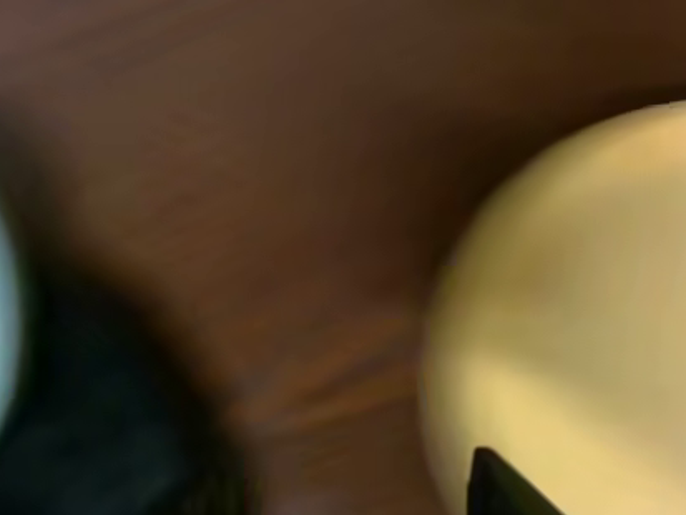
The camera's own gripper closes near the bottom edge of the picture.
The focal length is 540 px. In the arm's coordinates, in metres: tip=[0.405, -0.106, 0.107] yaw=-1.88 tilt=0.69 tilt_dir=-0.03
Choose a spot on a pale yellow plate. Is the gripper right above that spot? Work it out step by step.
Pale yellow plate: pixel (685, 316)
Where the gripper would land: (413, 456)
Gap right in the image: about 0.098 m
Gap up in the image: about 0.050 m
Image right, in the arm's axes = (cos(yaw), sin(yaw)) = (cos(-1.88), sin(-1.88)) = (-0.304, -0.953)
Image up, in the arm's axes = (-sin(yaw), cos(yaw)) = (0.953, -0.304)
Move = gap right * image right + gap up * image up = 0.098 * (-0.304, -0.953) + 0.050 * (0.953, -0.304) = (0.018, -0.109) m
New position = tip + move = (0.405, -0.106) + (0.018, -0.109) = (0.423, -0.215) m
Length of the move = sqrt(0.018^2 + (-0.109)^2) = 0.110 m
Lined up (within 0.02 m)? 0.110 >= 0.02, so no
